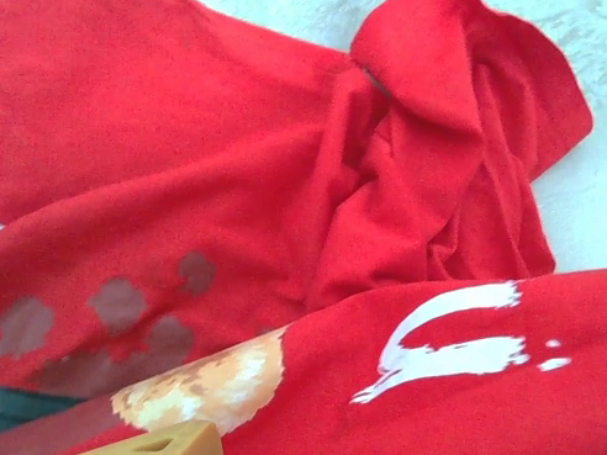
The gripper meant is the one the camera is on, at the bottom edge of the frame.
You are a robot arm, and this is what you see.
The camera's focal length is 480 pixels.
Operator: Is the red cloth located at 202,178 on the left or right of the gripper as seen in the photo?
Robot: left
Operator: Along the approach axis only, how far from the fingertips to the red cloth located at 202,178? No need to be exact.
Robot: approximately 0.11 metres
